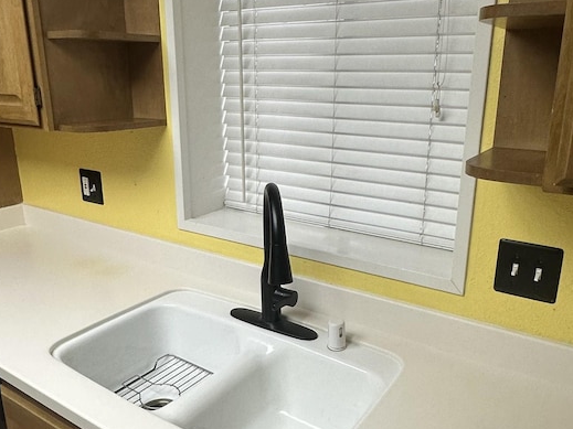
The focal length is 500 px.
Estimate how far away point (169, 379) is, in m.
1.419
